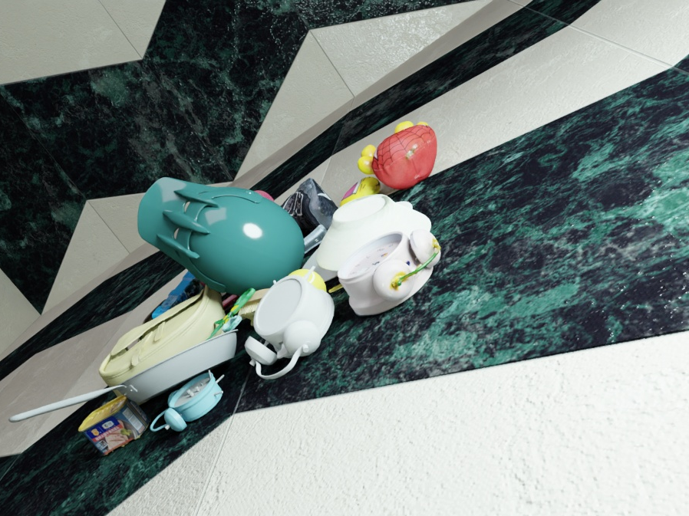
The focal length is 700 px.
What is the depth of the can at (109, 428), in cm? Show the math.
Endpoints: (89, 440), (141, 408)
True size ≈ 9.3 cm
Size in the image = √((141 − 89)² + (440 − 408)²) = 61 px
Depth = focal length × true size ÷ size in the image = 700 × 9.3 ÷ 61 = 106.7 cm
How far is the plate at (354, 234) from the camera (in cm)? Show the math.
Endpoints: (303, 266), (411, 203)
True size ≈ 21.2 cm
Size in the image = √((411 − 303)² + (266 − 203)²) = 125 px
Depth = focal length × true size ÷ size in the image = 700 × 21.2 ÷ 125 = 118.7 cm
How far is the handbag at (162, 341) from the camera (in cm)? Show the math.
Endpoints: (98, 373), (221, 305)
True size ≈ 24.3 cm
Size in the image = √((221 − 98)² + (373 − 305)²) = 141 px
Depth = focal length × true size ÷ size in the image = 700 × 24.3 ÷ 141 = 120.6 cm
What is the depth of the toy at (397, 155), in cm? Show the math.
Endpoints: (357, 160), (435, 160)
True size ≈ 14.3 cm
Size in the image = 435 − 357 = 78 px
Depth = focal length × true size ÷ size in the image = 700 × 14.3 ÷ 78 = 128.3 cm
